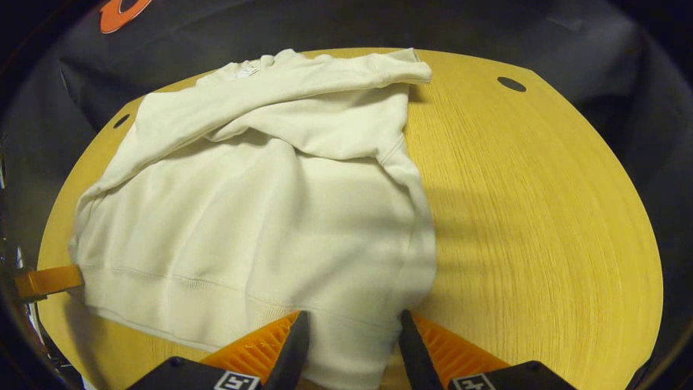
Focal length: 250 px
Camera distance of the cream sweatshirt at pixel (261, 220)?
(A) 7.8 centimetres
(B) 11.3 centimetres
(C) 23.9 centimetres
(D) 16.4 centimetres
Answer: (D)
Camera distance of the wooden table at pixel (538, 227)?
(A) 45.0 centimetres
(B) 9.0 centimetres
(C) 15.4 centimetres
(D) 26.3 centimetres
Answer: (C)
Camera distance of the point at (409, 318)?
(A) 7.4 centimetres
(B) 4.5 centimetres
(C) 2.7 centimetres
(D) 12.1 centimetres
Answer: (D)
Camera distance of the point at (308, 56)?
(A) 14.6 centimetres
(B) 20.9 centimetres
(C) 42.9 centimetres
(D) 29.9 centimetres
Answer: (C)
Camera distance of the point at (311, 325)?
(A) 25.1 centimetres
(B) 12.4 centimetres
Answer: (B)
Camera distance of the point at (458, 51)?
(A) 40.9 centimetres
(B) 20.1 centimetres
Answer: (A)
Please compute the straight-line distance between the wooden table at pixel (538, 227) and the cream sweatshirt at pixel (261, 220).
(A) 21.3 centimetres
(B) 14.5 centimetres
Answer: (A)
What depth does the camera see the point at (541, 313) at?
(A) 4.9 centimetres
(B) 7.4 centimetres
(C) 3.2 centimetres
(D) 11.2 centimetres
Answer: (D)
